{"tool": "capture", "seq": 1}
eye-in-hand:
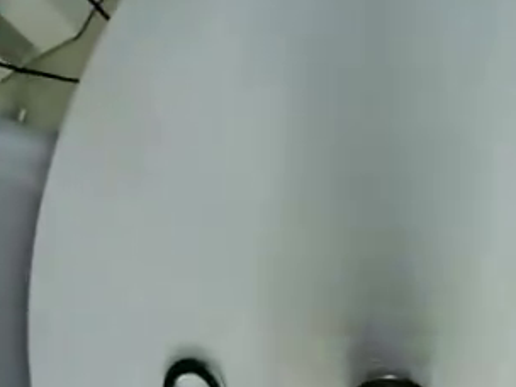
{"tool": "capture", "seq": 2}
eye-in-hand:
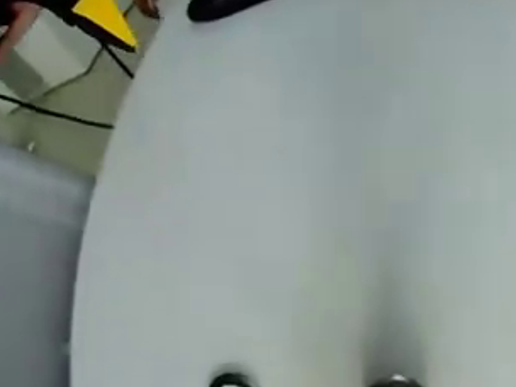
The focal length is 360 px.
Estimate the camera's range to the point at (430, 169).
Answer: 7.6 inches
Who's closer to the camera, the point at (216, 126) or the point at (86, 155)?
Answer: The point at (216, 126)
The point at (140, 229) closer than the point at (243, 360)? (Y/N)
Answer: N
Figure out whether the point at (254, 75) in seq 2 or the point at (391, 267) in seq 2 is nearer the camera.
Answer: The point at (391, 267) in seq 2
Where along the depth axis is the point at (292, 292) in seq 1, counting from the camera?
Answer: 5.8 inches
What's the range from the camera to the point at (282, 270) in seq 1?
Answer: 6.0 inches
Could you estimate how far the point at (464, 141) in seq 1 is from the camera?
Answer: 5.7 inches
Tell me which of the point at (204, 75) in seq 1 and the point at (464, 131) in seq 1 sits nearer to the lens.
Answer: The point at (464, 131) in seq 1
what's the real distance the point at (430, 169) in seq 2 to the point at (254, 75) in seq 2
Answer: 6.1 inches
